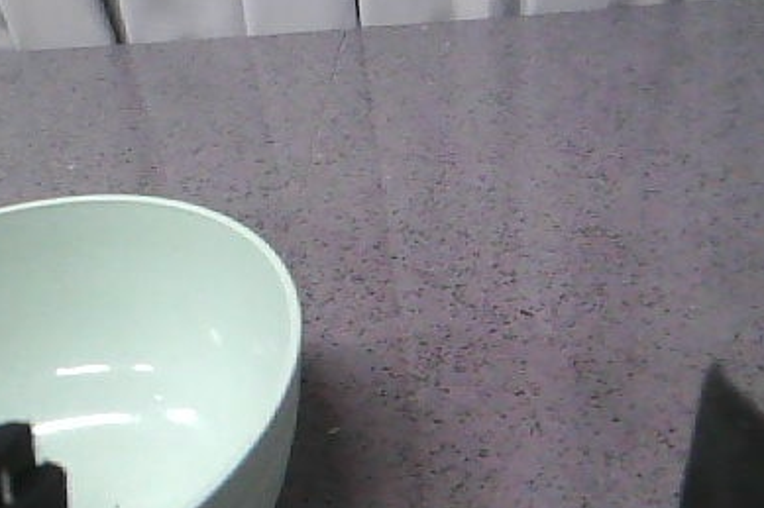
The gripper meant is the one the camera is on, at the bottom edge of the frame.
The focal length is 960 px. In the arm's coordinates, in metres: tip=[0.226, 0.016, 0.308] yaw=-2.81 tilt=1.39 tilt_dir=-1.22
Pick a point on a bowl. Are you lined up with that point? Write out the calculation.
Bowl: pixel (126, 324)
Where the gripper would land, going straight down: below the image
Gap right in the image: about -0.117 m
Gap up in the image: about 0.237 m
Image right, in the arm's axes = (cos(yaw), sin(yaw)) = (cos(-2.81), sin(-2.81)) = (-0.946, -0.326)
Image up, in the arm's axes = (-sin(yaw), cos(yaw)) = (0.326, -0.946)
Move = gap right * image right + gap up * image up = -0.117 * (-0.946, -0.326) + 0.237 * (0.326, -0.946) = (0.188, -0.186) m
New position = tip + move = (0.226, 0.016) + (0.188, -0.186) = (0.414, -0.170) m
Length of the move = sqrt(0.188^2 + (-0.186)^2) = 0.264 m
Lined up (within 0.02 m)? 0.264 >= 0.02, so no
